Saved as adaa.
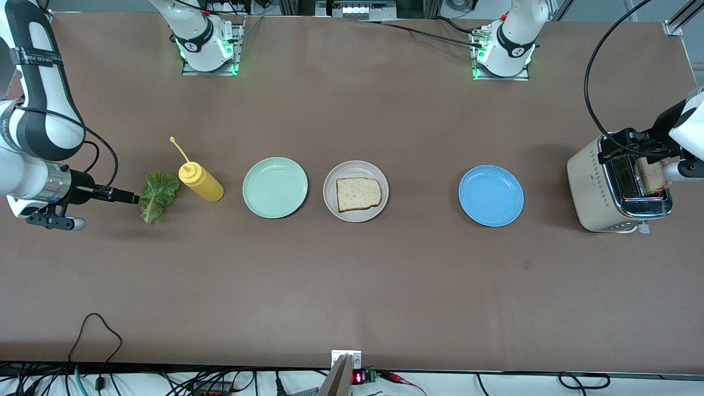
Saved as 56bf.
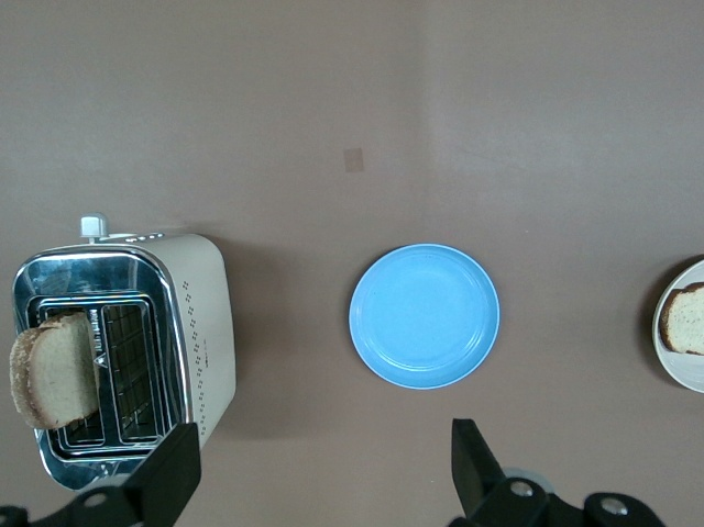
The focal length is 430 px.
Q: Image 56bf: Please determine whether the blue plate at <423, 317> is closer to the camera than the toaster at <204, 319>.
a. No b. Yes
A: a
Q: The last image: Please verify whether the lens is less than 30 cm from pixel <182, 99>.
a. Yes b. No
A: b
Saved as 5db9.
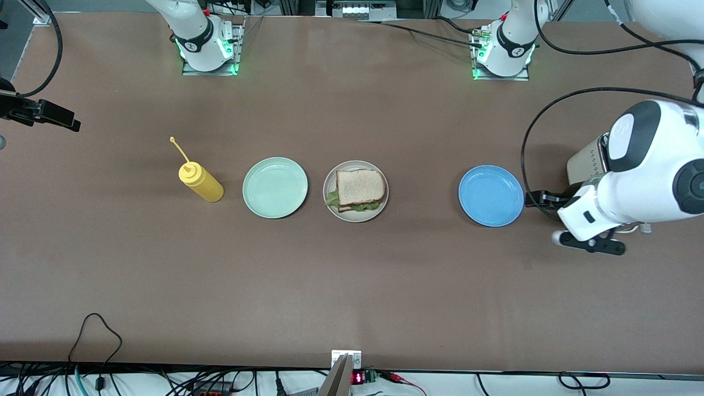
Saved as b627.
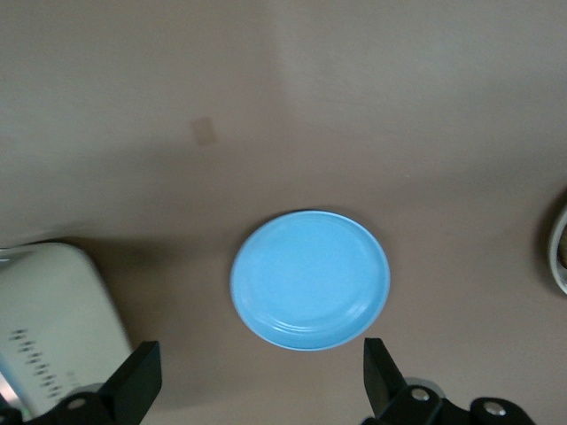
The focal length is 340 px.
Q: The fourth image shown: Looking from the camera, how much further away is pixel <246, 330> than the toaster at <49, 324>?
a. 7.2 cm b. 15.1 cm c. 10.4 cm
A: b
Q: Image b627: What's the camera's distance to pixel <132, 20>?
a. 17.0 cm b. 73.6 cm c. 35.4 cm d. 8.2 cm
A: c
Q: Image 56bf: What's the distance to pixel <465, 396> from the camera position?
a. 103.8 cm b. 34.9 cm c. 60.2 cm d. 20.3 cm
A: c
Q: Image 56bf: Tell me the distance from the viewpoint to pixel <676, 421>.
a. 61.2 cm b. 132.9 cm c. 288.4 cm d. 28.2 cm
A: a
